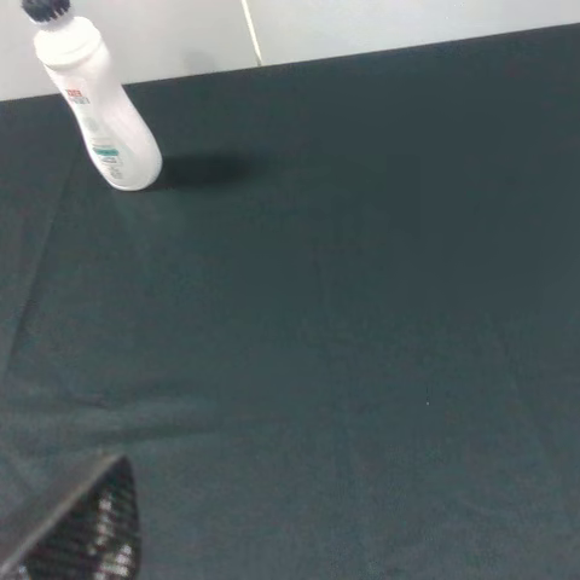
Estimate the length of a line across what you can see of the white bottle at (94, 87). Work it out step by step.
Real size ≈ 3.4 cm
Endpoints: (68, 102), (115, 77)
Size in the image = sqrt((115 - 68)^2 + (102 - 77)^2) = 53 px
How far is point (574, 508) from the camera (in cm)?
38.5
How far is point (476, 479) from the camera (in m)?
0.397
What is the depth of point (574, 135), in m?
0.571
